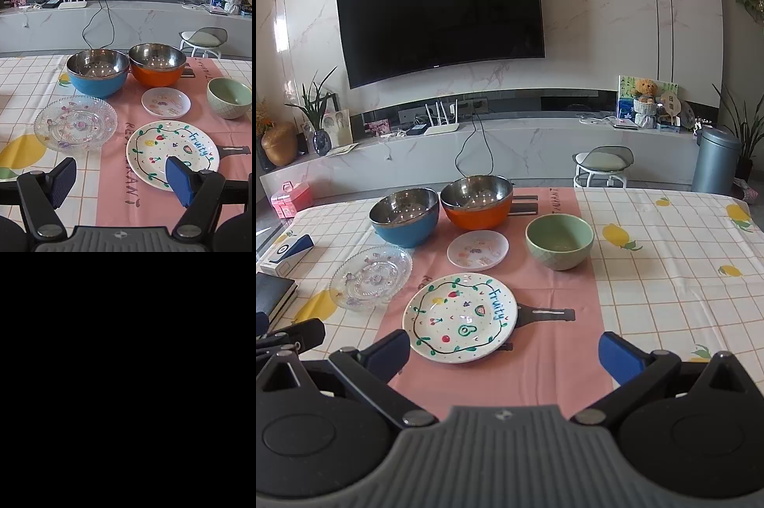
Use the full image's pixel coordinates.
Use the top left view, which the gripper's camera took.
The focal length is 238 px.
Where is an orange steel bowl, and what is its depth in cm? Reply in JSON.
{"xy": [157, 69], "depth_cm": 44.8}
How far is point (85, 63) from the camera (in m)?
0.494
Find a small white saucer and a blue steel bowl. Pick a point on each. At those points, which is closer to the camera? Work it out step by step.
Small white saucer: pixel (166, 102), depth ≈ 47.0 cm
Blue steel bowl: pixel (98, 78), depth ≈ 41.9 cm
Comparison: 41.9 < 47.0
Answer: blue steel bowl
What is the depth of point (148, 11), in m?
1.467
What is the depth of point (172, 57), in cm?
52.0
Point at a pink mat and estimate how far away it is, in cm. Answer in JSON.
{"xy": [119, 195], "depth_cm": 30.5}
